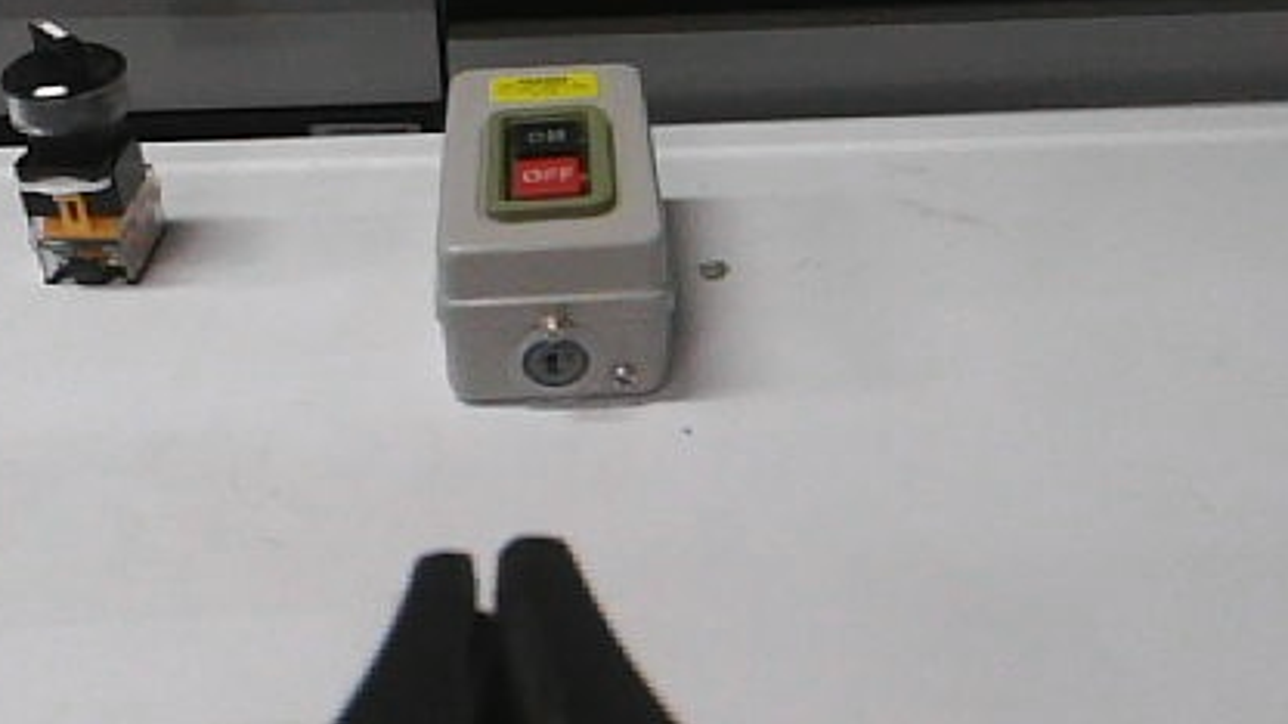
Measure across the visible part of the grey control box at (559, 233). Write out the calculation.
Real size ~ 5.5 cm
Endpoints: (438, 233), (664, 233)
Apparent size = 664 - 438 = 226 px
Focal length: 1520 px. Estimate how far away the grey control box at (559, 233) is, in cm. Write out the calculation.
Distance from the camera = focal length * real size / apparent size = 1520 * 5.5 / 226 = 37.0 cm
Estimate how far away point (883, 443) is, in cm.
37.2
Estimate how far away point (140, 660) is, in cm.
32.8
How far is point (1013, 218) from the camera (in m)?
0.45
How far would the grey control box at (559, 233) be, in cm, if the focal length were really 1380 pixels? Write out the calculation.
Distance from the camera = focal length * real size / apparent size = 1380 * 5.5 / 226 = 33.6 cm
